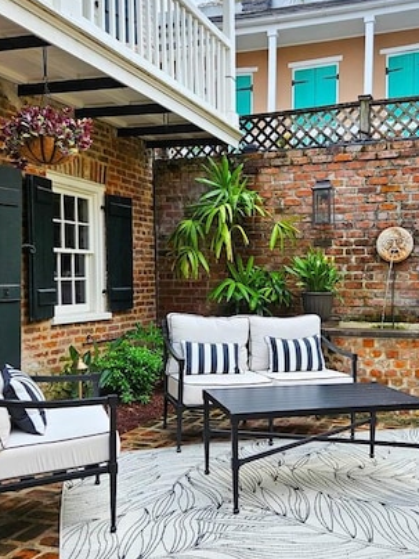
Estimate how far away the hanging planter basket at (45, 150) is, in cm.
403.5
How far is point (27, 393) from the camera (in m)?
3.01
